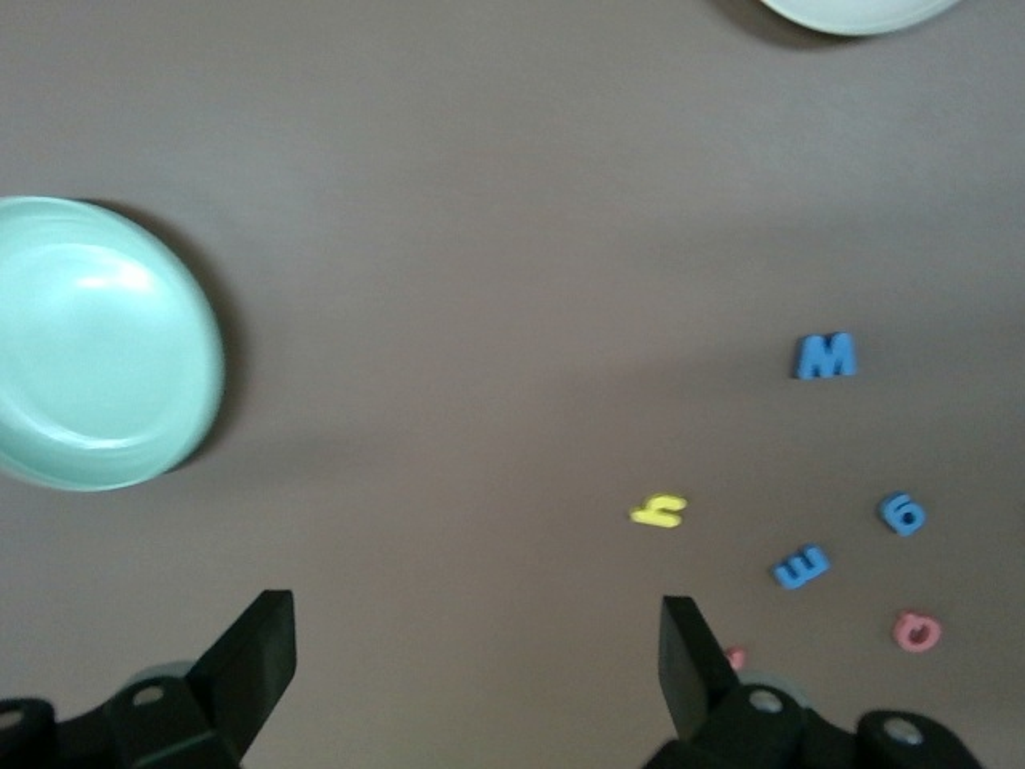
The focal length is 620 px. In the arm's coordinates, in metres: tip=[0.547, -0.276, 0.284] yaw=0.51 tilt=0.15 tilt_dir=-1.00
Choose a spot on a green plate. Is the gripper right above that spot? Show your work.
Green plate: pixel (112, 353)
Going straight down, the gripper lands at: (498, 382)
Error right in the picture ≈ -0.268 m
Error up in the picture ≈ 0.029 m
Picture right, in the arm's axes = (cos(yaw), sin(yaw)) = (cos(0.51), sin(0.51)) = (0.873, 0.488)
Picture up, in the arm's axes = (-sin(yaw), cos(yaw)) = (-0.488, 0.873)
Move = error right * picture right + error up * picture up = -0.268 * (0.873, 0.488) + 0.029 * (-0.488, 0.873) = (-0.248, -0.105) m
Goal = tip + move = (0.547, -0.276) + (-0.248, -0.105) = (0.299, -0.381) m
Length of the move = sqrt((-0.248)^2 + (-0.105)^2) = 0.269 m
Lined up (within 0.02 m)? 0.269 >= 0.02, so no
